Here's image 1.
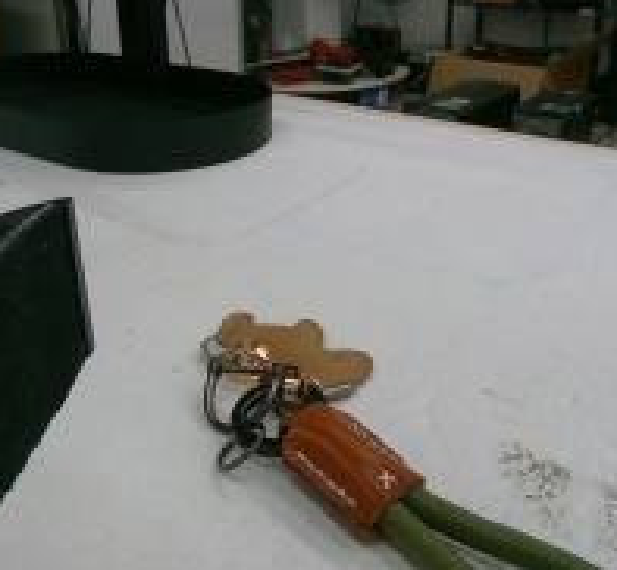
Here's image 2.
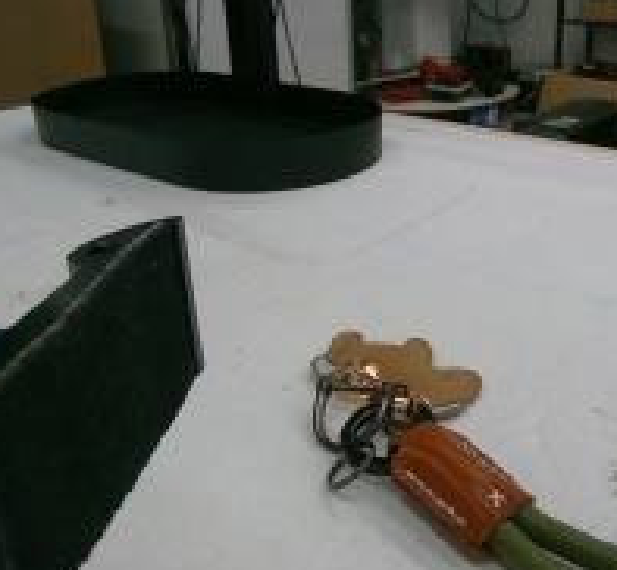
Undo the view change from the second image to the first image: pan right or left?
left
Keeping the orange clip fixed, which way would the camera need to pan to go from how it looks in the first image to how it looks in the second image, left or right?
left
